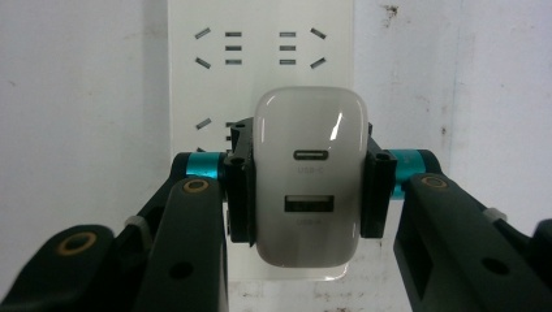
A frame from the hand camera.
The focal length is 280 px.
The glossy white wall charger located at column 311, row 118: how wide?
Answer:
1.3 inches
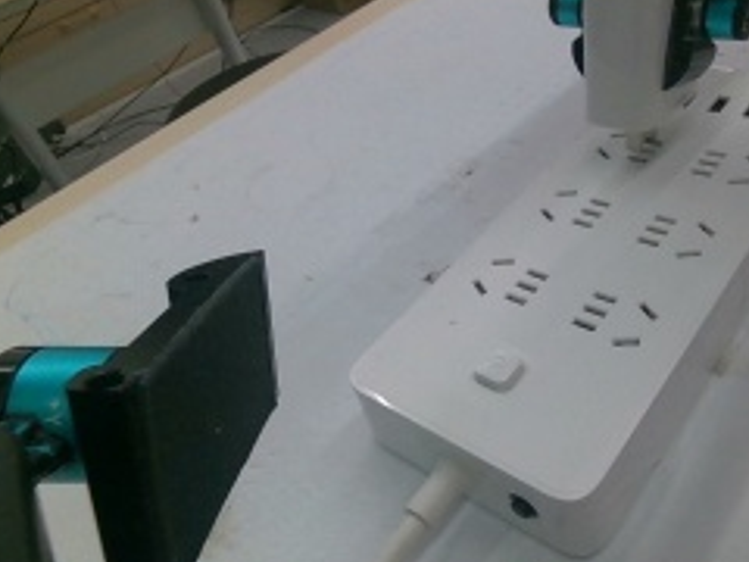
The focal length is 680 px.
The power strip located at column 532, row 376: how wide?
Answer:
3.6 inches
